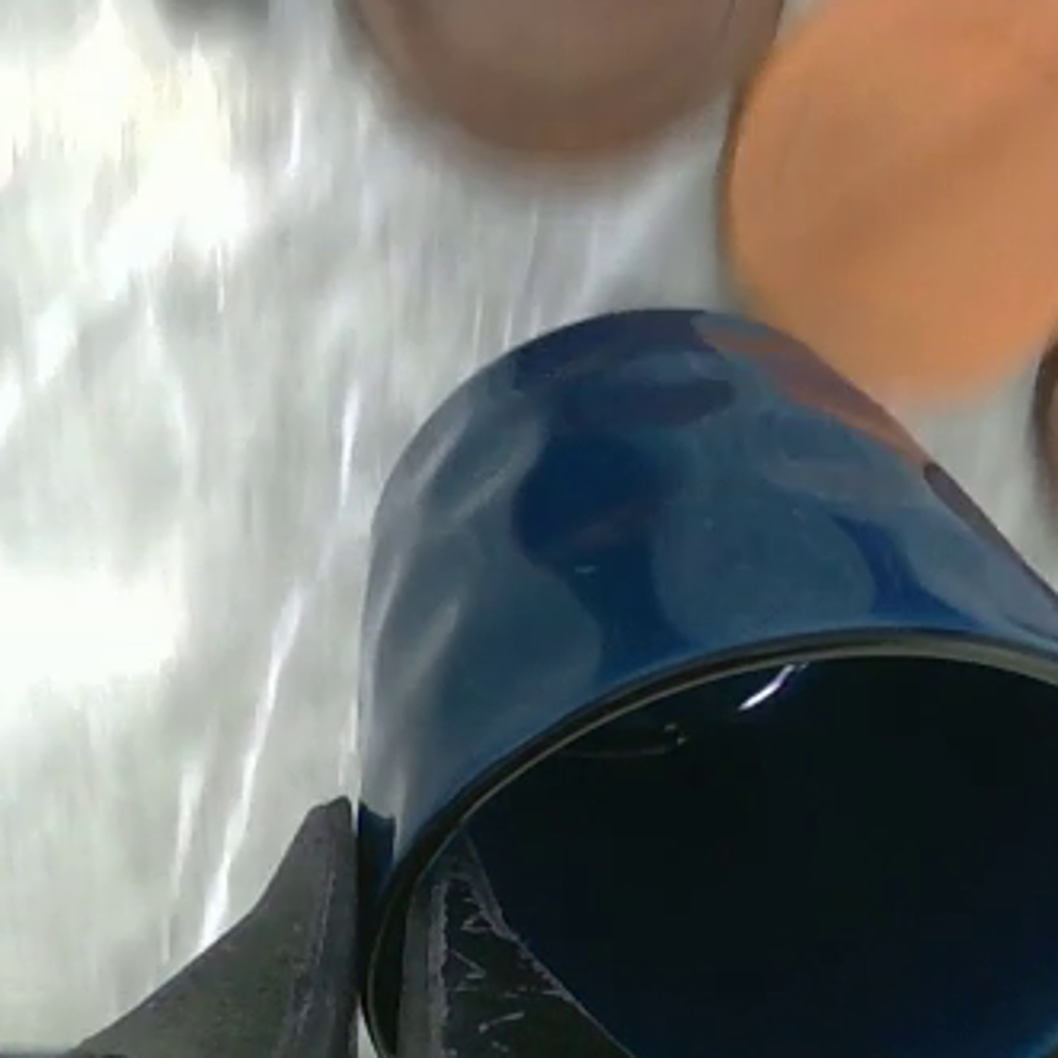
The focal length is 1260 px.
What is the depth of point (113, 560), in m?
0.280
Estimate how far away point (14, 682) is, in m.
0.288
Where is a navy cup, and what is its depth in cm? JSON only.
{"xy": [717, 589], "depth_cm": 11.5}
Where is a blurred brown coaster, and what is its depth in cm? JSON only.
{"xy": [557, 14], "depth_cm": 24.3}
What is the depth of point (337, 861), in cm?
12.4
